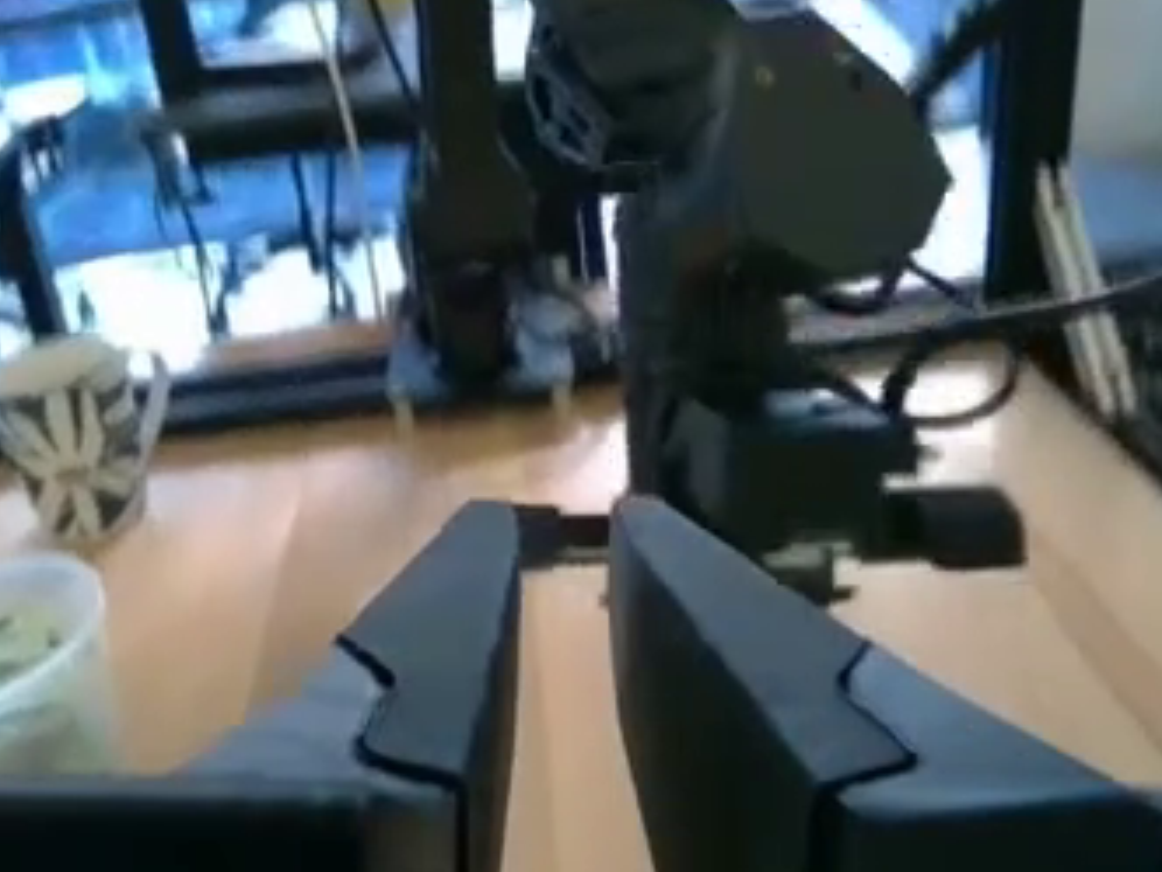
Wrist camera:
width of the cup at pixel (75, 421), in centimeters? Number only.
10.4

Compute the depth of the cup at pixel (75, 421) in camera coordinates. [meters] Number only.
0.657

